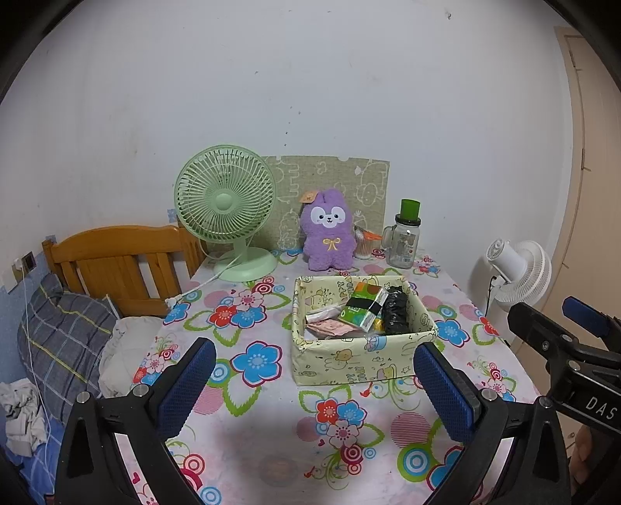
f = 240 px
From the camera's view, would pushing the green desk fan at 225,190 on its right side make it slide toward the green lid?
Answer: No
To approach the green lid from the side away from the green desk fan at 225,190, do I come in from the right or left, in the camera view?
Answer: Right
